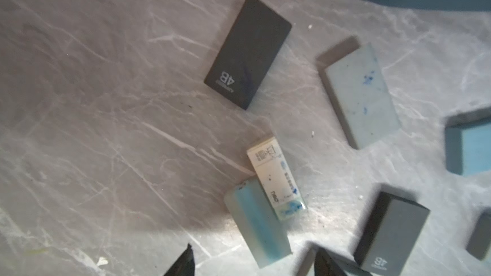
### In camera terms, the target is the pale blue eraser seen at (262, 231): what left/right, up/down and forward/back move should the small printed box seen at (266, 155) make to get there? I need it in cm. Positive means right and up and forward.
-0.2, -3.9, 0.6

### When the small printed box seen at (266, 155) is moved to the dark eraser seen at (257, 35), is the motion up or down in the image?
up

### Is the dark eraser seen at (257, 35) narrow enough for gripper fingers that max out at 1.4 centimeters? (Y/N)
N

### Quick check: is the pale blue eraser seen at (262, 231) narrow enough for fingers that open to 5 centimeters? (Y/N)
Y

